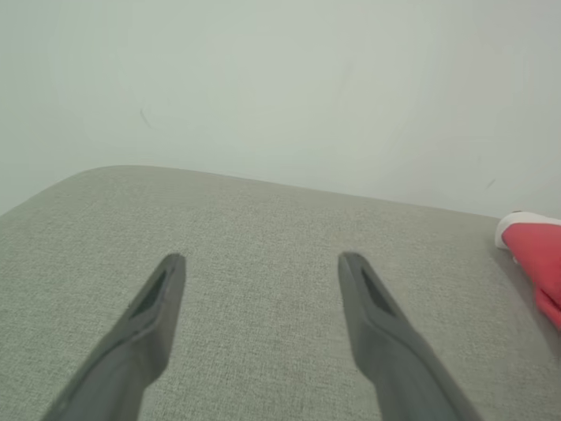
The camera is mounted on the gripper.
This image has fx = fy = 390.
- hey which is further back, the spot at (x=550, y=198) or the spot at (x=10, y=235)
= spot at (x=550, y=198)
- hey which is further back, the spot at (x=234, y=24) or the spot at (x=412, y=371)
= spot at (x=234, y=24)
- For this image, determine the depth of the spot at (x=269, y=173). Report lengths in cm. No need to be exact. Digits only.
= 66
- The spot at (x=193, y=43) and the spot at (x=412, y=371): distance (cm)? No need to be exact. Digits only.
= 61
